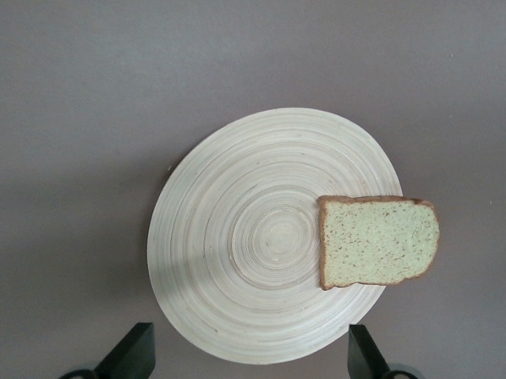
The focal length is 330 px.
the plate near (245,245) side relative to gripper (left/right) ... Left.
